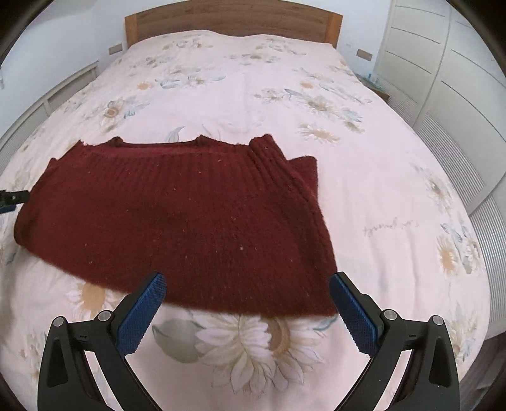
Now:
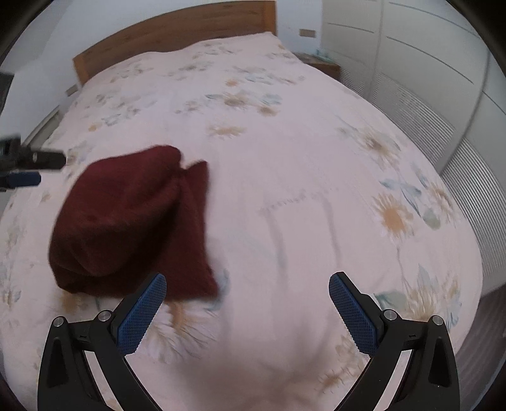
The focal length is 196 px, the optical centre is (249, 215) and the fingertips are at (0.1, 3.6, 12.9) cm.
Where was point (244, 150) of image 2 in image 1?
[344, 161]
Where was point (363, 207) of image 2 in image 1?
[432, 244]
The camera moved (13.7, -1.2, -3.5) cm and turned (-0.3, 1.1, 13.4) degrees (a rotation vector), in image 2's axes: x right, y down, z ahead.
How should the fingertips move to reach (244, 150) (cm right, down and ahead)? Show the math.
Match in image 1: (344, 161)
Lens distortion: too large to triangulate
Estimated depth ≈ 33.8 cm
Right of the camera ≈ -0.9 cm
Down from the camera ≈ -11.7 cm
Offset = (right, down, depth) − fingertips = (-0.9, -11.7, 33.8) − (0.1, 3.6, 12.9) = (-1.0, -15.3, 20.9) cm
Between the fingers? no
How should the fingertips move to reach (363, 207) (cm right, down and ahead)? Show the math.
Match in image 1: (432, 244)
Lens distortion: too large to triangulate
Estimated depth ≈ 26.1 cm
Right of the camera ≈ 17.3 cm
Down from the camera ≈ -1.2 cm
Offset = (right, down, depth) − fingertips = (17.3, -1.2, 26.1) − (0.1, 3.6, 12.9) = (17.2, -4.8, 13.2) cm
Between the fingers? no
